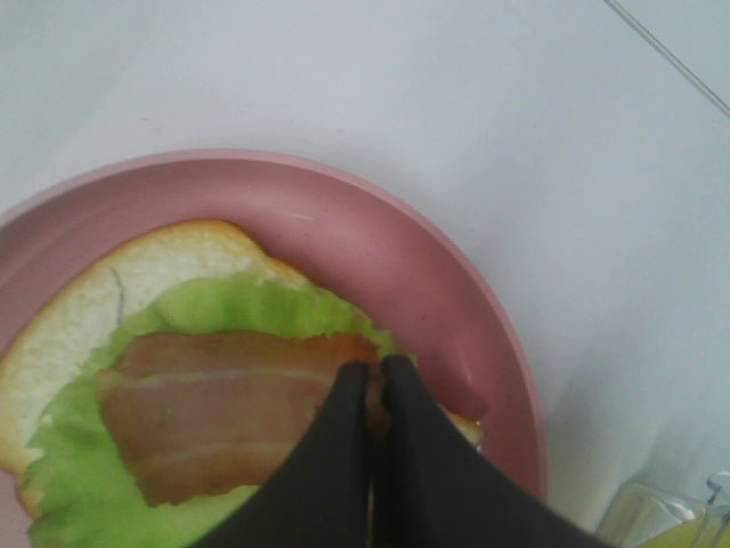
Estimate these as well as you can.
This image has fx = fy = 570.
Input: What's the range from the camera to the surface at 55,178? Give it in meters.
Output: 0.190 m or so.
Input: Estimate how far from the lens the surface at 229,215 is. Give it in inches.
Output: I'd estimate 7.5 in.
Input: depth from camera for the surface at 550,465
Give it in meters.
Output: That's 0.227 m.
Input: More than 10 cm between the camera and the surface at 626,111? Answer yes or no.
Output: yes
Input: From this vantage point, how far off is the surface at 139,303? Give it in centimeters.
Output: It's about 16.9 cm away.
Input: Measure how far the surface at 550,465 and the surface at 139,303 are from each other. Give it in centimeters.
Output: It's about 16.6 cm.
